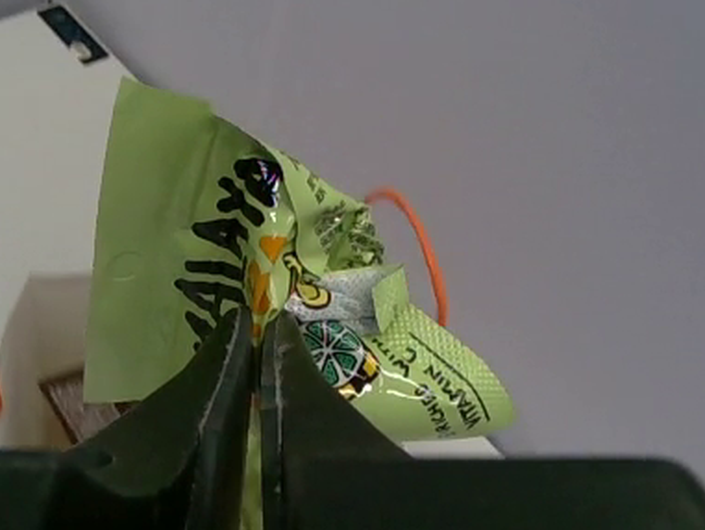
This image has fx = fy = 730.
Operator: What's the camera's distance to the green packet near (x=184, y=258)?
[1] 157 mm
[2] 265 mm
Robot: 1
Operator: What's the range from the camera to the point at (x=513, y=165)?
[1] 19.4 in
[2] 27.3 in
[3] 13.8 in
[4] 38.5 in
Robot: 1
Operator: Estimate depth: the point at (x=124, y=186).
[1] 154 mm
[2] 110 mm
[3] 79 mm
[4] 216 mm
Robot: 1
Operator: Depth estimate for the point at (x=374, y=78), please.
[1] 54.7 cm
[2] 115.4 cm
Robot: 1
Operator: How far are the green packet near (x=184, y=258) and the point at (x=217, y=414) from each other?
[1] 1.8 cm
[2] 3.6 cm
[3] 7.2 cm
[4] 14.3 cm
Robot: 3
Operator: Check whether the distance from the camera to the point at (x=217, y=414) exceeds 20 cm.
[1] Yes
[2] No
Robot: 2
